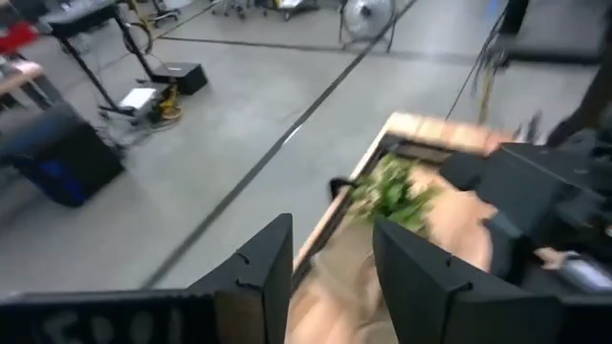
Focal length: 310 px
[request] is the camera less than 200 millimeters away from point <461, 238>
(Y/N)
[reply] N
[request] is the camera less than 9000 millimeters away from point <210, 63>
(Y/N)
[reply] Y
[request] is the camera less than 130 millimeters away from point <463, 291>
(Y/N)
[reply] Y
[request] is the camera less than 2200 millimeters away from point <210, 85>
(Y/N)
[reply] N
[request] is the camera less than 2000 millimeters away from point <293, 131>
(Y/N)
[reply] N
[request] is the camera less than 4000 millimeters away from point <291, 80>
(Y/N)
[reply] Y
